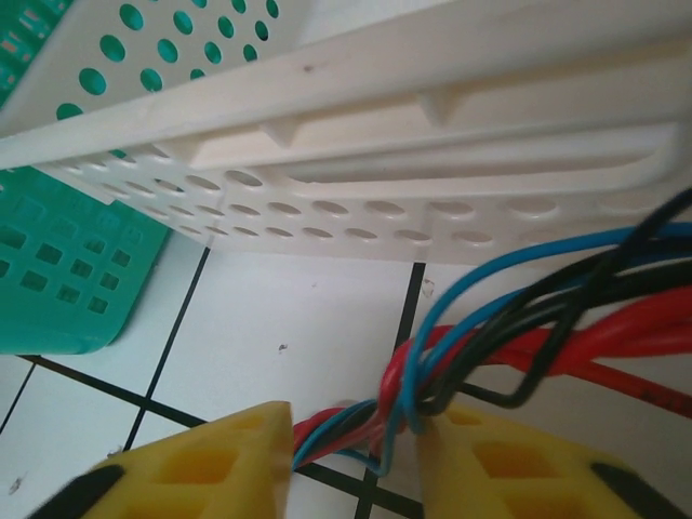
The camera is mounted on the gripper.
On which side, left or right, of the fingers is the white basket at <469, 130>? right
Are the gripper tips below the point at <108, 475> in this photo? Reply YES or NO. NO
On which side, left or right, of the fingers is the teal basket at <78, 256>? left
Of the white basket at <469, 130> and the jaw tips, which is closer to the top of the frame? the white basket at <469, 130>
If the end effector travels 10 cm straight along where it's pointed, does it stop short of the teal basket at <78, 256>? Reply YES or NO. NO
